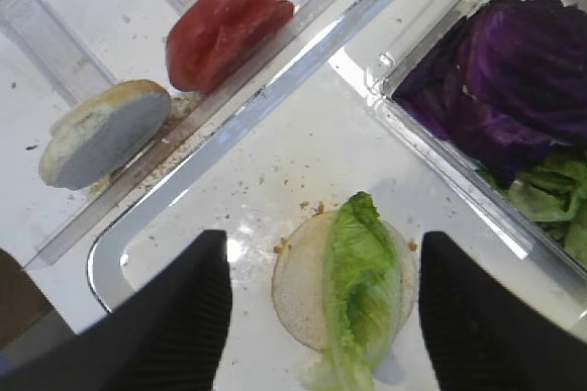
[INFO] shift to point the gripper at the lettuce located at (362,272): 21 mm right, 99 mm down
[INFO] the purple cabbage located at (521,80) horizontal side vs hand: Right
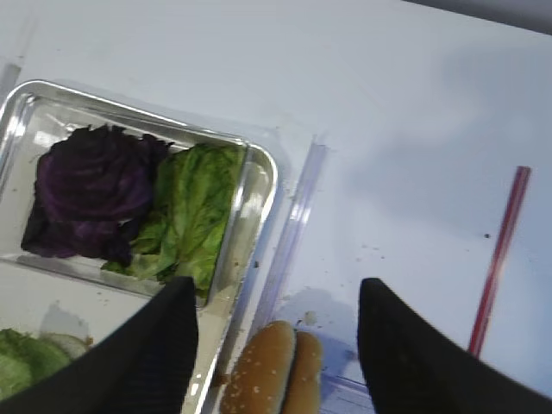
[INFO] the silver tray located at (40,112) horizontal side vs hand: Left
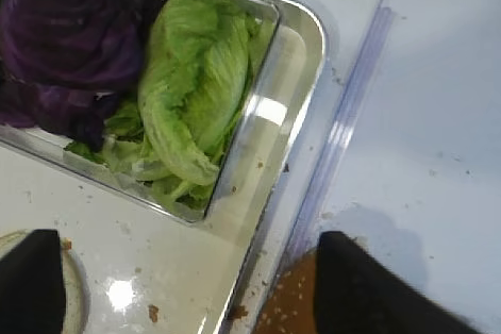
[INFO] the purple cabbage located at (70,32) horizontal side vs hand: Left
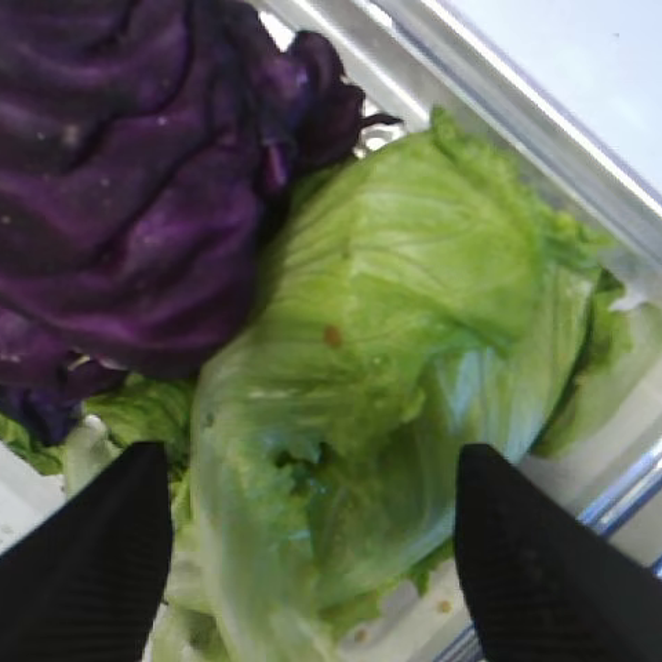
[INFO] the purple cabbage located at (82,159) horizontal side vs hand: Left
